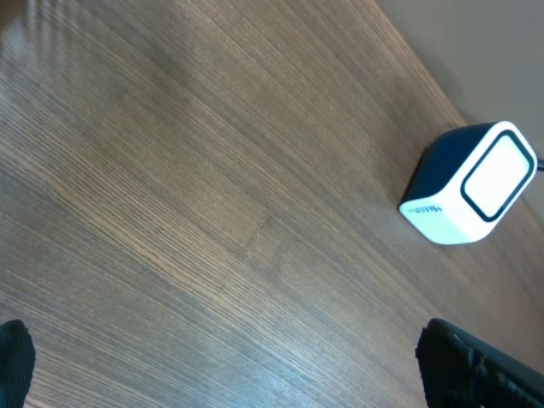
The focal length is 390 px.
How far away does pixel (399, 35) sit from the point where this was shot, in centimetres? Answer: Around 47.4 cm
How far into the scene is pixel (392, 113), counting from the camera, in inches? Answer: Around 18.2 in
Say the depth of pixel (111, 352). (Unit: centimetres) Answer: Around 28.2 cm
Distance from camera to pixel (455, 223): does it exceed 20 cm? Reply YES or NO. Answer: YES
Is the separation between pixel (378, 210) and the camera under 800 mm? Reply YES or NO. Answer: YES
